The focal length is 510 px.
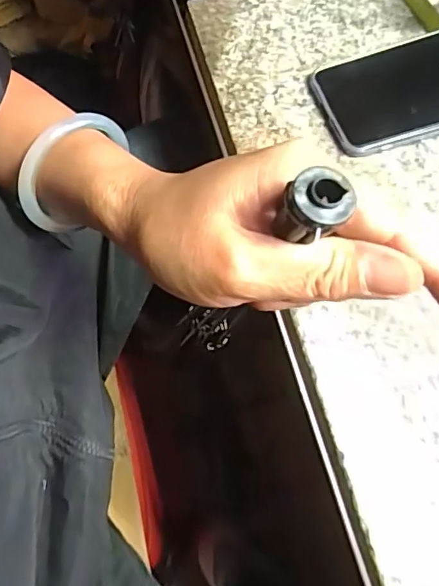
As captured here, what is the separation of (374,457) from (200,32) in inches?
12.25

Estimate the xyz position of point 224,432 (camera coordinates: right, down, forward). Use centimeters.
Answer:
(-0.9, 22.4, 104.0)

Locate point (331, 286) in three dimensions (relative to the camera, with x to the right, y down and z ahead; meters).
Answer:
(0.034, -0.006, 0.184)

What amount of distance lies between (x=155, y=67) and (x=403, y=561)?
0.69 m

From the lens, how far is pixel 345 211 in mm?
161

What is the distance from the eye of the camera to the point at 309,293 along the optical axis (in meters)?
0.19

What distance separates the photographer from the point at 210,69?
0.38 metres

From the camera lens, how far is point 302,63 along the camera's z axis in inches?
15.30

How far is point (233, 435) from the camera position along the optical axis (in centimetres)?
103.6

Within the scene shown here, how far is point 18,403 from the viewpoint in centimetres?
33.8

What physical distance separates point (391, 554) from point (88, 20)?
3.899 ft

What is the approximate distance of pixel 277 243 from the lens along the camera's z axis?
181 millimetres

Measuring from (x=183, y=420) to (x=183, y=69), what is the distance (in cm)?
64.6

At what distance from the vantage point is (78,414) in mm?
363

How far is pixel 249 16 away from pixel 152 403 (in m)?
0.82

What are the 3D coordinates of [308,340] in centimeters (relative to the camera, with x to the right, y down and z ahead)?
(4.6, 2.0, 33.7)

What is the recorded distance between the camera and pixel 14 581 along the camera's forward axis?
283mm
